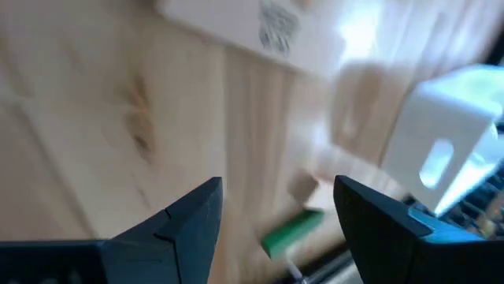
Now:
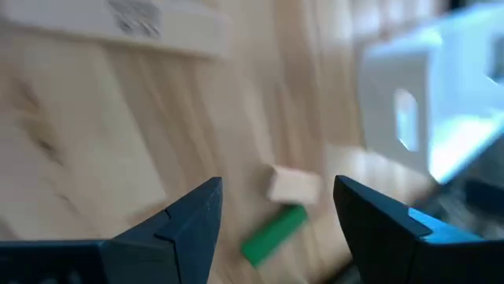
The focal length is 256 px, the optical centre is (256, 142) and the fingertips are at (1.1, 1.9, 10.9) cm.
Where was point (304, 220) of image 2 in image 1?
[319, 224]
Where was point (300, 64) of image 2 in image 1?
[370, 89]
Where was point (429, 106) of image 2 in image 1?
[466, 160]
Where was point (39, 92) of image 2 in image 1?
[153, 88]
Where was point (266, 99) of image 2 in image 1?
[333, 116]
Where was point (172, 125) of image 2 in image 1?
[255, 131]
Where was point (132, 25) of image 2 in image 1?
[272, 39]
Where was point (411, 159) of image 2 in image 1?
[422, 194]
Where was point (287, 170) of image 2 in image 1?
[321, 179]
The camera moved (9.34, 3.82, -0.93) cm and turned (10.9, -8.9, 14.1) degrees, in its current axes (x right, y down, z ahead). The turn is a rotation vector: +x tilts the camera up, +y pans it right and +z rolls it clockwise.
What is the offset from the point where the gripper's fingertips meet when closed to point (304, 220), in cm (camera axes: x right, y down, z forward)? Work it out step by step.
Same point in image 1: (319, 224)
Lens distortion: small
With the camera's turn undone = (319, 224) rotated by (-10.9, 8.9, -14.1) degrees = (398, 262)
Disparity in x = 398 - 304 = 94 px
Pixels from centre = 398 - 256 = 142 px
Depth = (focal length * move right - pixels from centre * move ahead) / disparity = (256 * 9.34 - 142 * (-0.93)) / 94 = (2391.04 - (-132.06)) / 94 = 2523.1 / 94 = 26.8 cm
Right of the camera = (x - centre x) * depth / focal length = (304 - 256) * 26.8 / 256 = 5.0 cm
Down from the camera = (y - centre y) * depth / focal length = (220 - 142) * 26.8 / 256 = 8.2 cm
From the fingertips = (right, down, depth) - fingertips = (5.0, 8.2, 26.8) - (1.1, 1.9, 10.9) = (3.9, 6.3, 15.9) cm
Would the fingertips close on that exact spot? no
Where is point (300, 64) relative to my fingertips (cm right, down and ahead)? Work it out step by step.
Same point in image 1: (370, 89)
Lens distortion: small
With the camera's turn undone = (370, 89) rotated by (-10.9, 8.9, -14.1) degrees = (405, 104)
Disparity in x = 405 - 300 = 105 px
Pixels from centre = 405 - 256 = 149 px
Depth = (focal length * move right - pixels from centre * move ahead) / disparity = (256 * 9.34 - 149 * (-0.93)) / 105 = (2391.04 - (-138.57)) / 105 = 2529.61 / 105 = 24.1 cm
Right of the camera = (x - centre x) * depth / focal length = (300 - 256) * 24.1 / 256 = 4.1 cm
Down from the camera = (y - centre y) * depth / focal length = (64 - 142) * 24.1 / 256 = -7.3 cm
From the fingertips = (right, down, depth) - fingertips = (4.1, -7.3, 24.1) - (1.1, 1.9, 10.9) = (3.0, -9.2, 13.2) cm
Would the fingertips close on that exact spot? no
